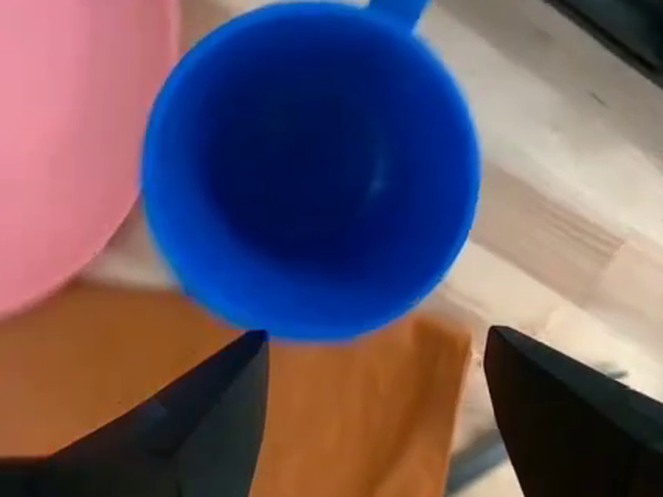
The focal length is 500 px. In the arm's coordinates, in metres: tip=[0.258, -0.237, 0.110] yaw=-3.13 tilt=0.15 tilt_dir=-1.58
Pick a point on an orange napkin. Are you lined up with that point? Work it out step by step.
Orange napkin: pixel (69, 362)
Spot straight below the gripper: (368, 308)
Gap right in the image ≈ -0.127 m
Gap up in the image ≈ -0.050 m
Image right, in the arm's axes = (cos(yaw), sin(yaw)) = (cos(-3.13), sin(-3.13)) = (-1.000, -0.012)
Image up, in the arm's axes = (-sin(yaw), cos(yaw)) = (0.012, -1.000)
Move = gap right × image right + gap up × image up = -0.127 × (-1.000, -0.012) + (-0.050) × (0.012, -1.000) = (0.126, 0.052) m
Target = tip + move = (0.258, -0.237) + (0.126, 0.052) = (0.384, -0.185) m
Length of the move = √(0.126² + 0.052²) = 0.136 m
Lined up (within 0.02 m)? 0.136 ≥ 0.02, so no
